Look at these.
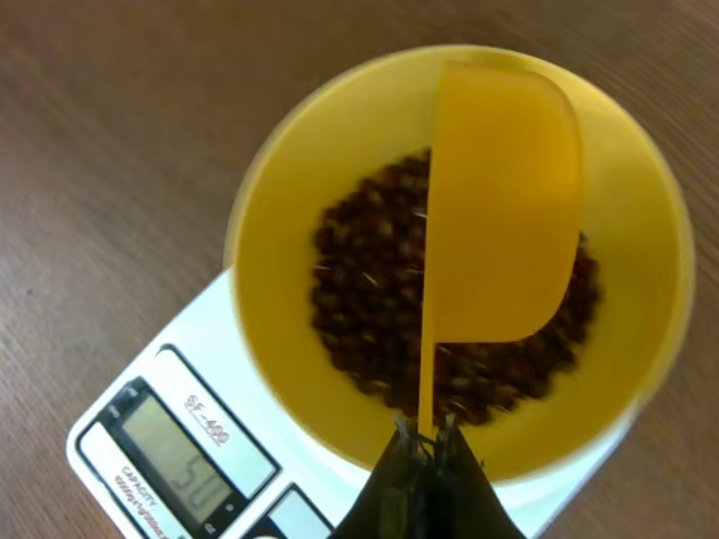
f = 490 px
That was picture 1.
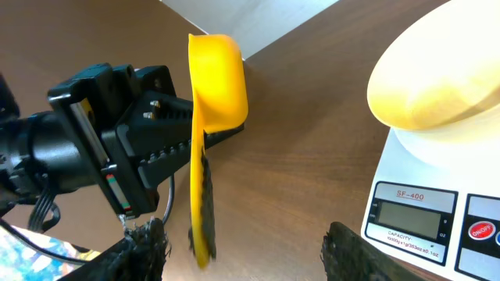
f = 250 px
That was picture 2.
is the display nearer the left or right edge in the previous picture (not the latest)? Left.
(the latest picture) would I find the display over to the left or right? Right.
